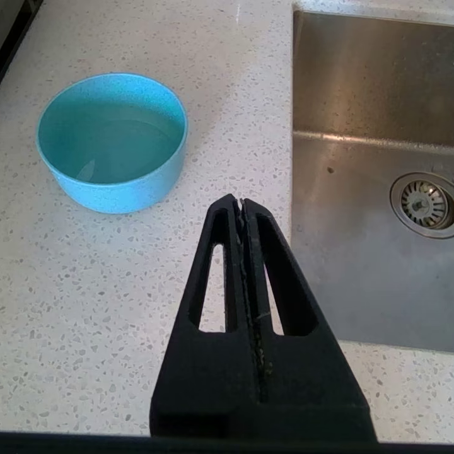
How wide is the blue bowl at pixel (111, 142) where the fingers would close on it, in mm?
Somewhere near 111 mm.
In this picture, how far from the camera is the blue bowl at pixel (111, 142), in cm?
Approximately 33.9 cm.
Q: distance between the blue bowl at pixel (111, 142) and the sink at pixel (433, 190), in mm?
~396 mm
